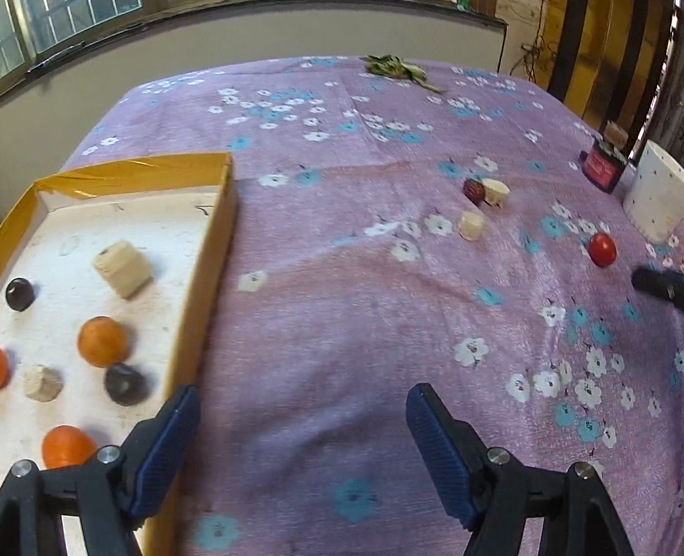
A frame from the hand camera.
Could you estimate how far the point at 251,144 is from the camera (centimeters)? 31.6 cm
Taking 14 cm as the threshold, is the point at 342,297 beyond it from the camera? yep
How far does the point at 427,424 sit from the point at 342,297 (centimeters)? 12.1 cm
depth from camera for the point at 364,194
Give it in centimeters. 26.8 cm
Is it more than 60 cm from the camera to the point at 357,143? nope
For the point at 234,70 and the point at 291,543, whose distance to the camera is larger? the point at 234,70
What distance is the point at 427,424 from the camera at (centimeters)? 9.2 cm
